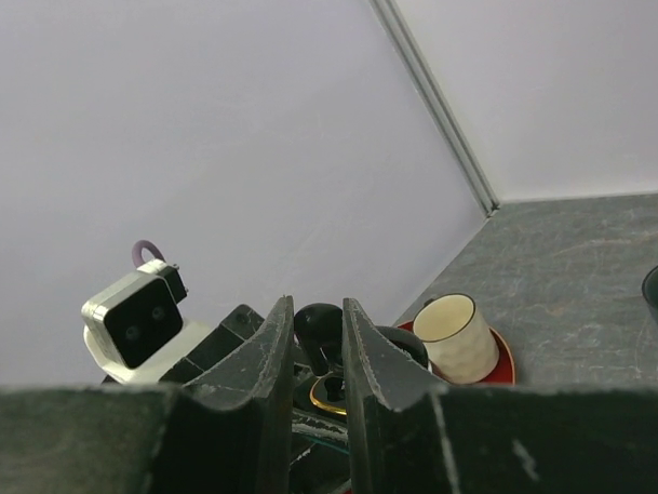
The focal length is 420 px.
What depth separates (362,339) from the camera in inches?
4.05

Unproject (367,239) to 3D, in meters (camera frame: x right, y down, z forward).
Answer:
(0.075, -0.015, 0.818)

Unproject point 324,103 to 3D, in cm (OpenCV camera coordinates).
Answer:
(-0.8, -26.0, 76.5)

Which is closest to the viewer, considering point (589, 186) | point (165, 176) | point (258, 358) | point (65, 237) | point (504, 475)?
point (504, 475)

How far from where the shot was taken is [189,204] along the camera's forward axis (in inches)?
26.12

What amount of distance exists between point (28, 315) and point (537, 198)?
2.878 ft

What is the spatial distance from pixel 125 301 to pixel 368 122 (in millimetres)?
670

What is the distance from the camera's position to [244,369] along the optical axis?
86 mm

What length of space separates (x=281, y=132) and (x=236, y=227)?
0.183 metres

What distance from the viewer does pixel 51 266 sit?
580 mm

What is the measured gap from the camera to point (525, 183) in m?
0.850

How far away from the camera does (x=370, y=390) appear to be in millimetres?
73

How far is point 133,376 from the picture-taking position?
0.229 m

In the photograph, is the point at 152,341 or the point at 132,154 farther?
the point at 132,154

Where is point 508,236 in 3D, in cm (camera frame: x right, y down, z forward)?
(33.0, -2.0, 77.6)

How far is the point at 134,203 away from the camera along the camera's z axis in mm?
627

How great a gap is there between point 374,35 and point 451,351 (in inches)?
24.13

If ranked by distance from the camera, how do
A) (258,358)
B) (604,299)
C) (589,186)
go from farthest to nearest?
(589,186) > (604,299) > (258,358)

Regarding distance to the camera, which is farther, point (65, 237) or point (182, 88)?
point (182, 88)

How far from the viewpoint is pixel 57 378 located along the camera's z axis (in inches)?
23.19

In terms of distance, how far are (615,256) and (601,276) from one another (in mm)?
42

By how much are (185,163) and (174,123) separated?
0.062 m

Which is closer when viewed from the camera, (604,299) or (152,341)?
(152,341)
